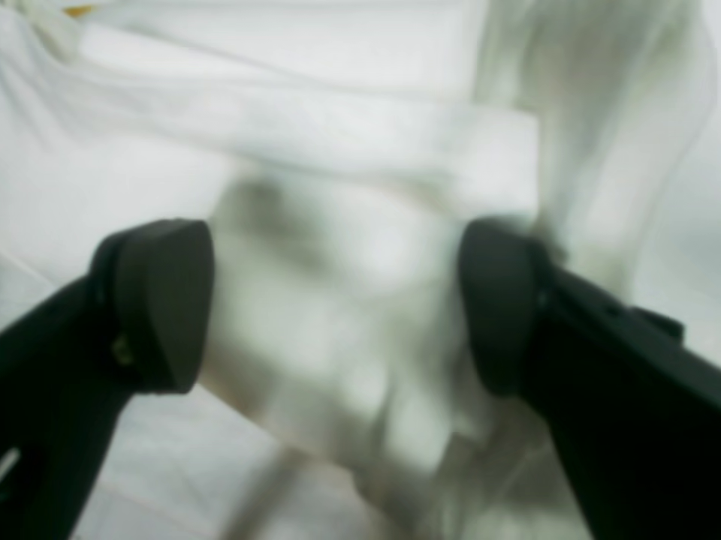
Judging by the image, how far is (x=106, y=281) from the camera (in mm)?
71

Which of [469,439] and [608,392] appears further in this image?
[469,439]

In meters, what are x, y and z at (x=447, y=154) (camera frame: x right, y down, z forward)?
(0.021, -0.029, 0.103)

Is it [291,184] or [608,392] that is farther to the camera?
[291,184]

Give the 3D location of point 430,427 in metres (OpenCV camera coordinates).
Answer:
(0.017, 0.039, 0.103)

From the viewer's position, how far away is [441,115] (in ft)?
0.341

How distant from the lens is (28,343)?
0.058 meters

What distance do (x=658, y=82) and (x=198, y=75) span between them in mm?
114

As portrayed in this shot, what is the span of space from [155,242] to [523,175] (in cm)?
8.2

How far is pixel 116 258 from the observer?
7.2 centimetres

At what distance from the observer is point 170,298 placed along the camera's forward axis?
80 mm

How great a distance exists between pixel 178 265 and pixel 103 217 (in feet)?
0.191

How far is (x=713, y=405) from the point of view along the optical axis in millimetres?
50

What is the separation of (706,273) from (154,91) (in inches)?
6.18

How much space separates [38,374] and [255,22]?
12.7 cm

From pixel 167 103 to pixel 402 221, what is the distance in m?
0.075

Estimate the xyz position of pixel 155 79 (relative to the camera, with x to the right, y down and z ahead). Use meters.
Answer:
(-0.059, -0.055, 0.115)

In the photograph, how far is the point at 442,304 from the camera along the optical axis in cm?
10.4

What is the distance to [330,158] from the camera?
4.23 inches

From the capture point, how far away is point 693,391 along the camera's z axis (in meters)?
0.052

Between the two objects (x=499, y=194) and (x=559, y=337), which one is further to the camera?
(x=499, y=194)
